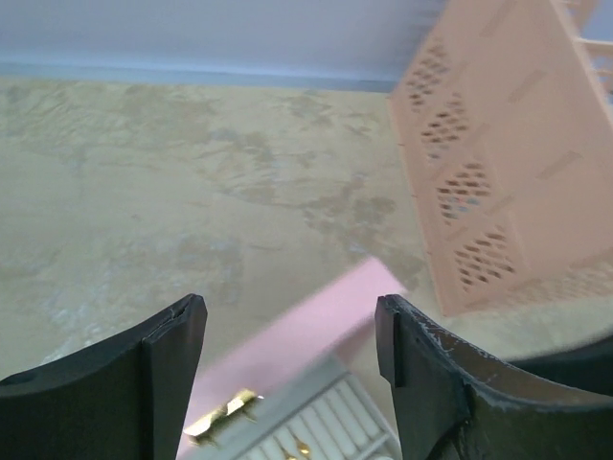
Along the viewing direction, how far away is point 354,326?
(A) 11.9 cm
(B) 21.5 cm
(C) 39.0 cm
B
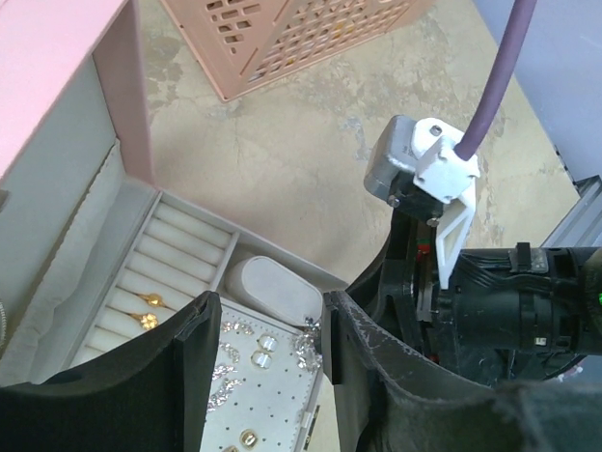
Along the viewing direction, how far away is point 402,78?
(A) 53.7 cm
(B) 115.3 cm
A
